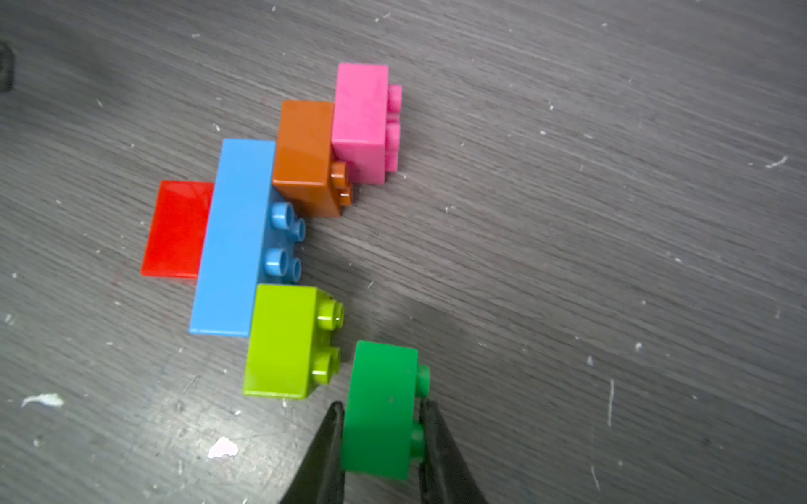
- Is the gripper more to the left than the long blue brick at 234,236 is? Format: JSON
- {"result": false}
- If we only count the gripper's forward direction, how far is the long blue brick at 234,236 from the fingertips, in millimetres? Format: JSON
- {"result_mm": 19}
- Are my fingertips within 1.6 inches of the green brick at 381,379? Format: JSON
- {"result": true}
